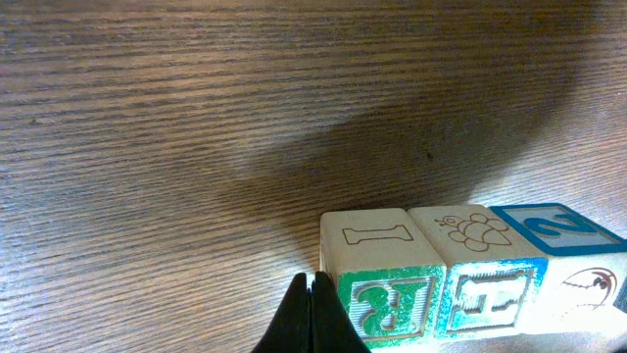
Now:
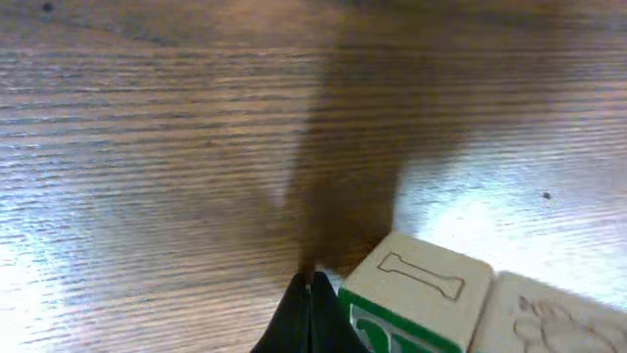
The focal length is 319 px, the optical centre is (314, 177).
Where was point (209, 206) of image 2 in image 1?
[56, 191]
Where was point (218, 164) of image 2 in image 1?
[57, 145]
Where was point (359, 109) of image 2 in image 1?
[210, 77]
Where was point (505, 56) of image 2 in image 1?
[362, 15]
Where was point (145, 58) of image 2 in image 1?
out of view
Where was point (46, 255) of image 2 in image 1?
out of view
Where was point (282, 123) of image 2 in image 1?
[124, 96]
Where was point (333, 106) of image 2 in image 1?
[180, 75]
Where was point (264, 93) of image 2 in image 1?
[94, 65]
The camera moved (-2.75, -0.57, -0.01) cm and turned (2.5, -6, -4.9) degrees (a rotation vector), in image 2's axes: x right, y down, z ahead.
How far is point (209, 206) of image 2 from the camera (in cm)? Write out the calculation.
Match in image 1: (56, 191)
Lens distortion: small
Without the rotation = (56, 191) rotated by (-2.5, 6, 4.9) degrees = (106, 184)
Parallax in x = 106 - 209 = -103 px
Pixels from centre = 106 - 314 = -208 px
Depth = (focal length · move right - pixels from centre · move ahead) / parallax = (319 · (-2.75) - (-208) · (-0.01)) / (-103) = (-877.25 - 2.08) / (-103) = -879.33 / (-103) = 8.5 cm
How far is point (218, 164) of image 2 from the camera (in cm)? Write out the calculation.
Match in image 1: (57, 145)
Lens distortion: small
Without the rotation = (57, 145) rotated by (-2.5, 6, 4.9) degrees = (112, 142)
Parallax in x = 112 - 218 = -106 px
Pixels from centre = 112 - 314 = -202 px
Depth = (focal length · move right - pixels from centre · move ahead) / parallax = (319 · (-2.75) - (-202) · (-0.01)) / (-106) = (-877.25 - 2.02) / (-106) = -879.27 / (-106) = 8.3 cm
